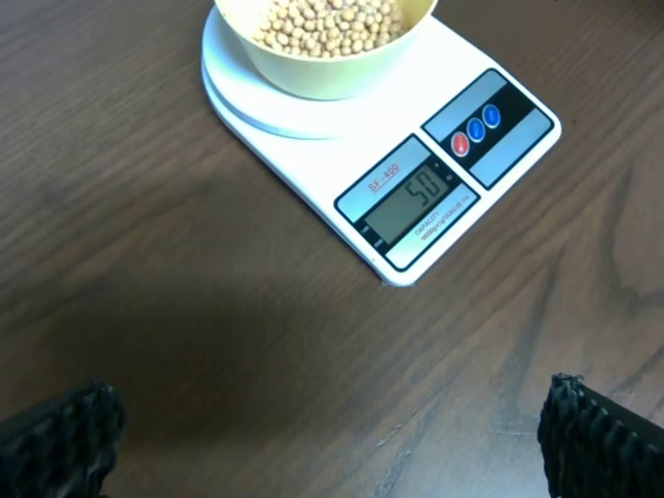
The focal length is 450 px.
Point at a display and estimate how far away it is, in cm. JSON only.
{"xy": [410, 201], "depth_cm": 25.2}
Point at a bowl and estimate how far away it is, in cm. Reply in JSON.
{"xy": [334, 78], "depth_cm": 22.3}
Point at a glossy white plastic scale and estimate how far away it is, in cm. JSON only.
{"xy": [321, 140], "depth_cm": 26.0}
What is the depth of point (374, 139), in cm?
26.1
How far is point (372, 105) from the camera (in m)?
0.260
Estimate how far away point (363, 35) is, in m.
0.249
